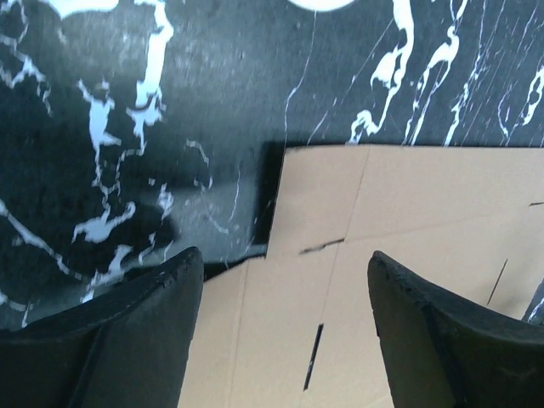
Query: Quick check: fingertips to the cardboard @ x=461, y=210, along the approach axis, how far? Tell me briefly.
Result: Approx. 99 mm.
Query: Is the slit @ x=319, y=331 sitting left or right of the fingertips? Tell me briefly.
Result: Easy: right.
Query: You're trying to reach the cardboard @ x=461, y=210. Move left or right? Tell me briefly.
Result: My answer: right.
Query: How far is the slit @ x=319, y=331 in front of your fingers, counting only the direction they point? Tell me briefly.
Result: 10 mm or so.
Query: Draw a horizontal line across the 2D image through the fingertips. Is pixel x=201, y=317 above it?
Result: No.
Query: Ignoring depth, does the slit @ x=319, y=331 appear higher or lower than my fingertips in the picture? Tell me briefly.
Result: The slit @ x=319, y=331 is lower in the picture.
